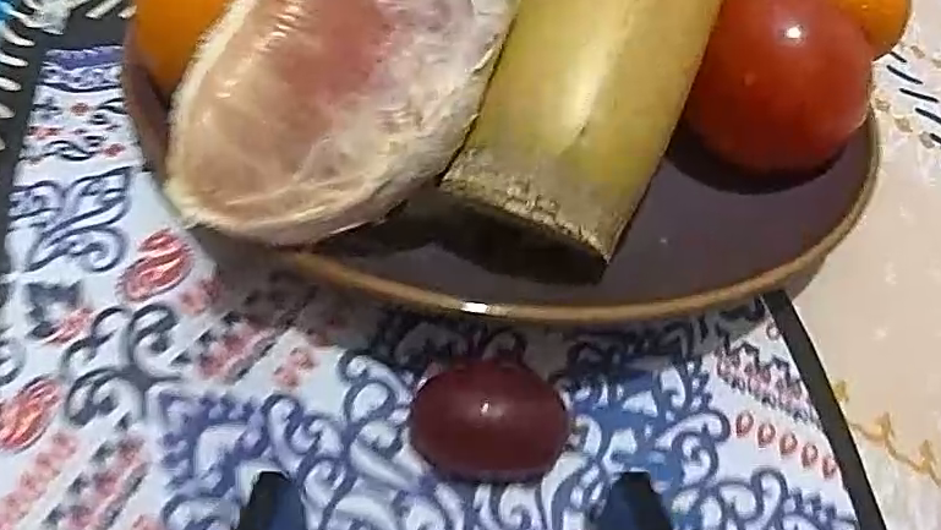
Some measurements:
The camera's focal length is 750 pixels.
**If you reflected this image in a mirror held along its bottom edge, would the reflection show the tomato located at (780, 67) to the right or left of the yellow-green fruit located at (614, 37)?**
right

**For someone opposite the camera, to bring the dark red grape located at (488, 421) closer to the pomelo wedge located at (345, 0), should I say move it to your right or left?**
right

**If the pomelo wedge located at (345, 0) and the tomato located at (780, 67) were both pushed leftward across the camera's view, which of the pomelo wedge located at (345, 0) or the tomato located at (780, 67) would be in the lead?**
the pomelo wedge

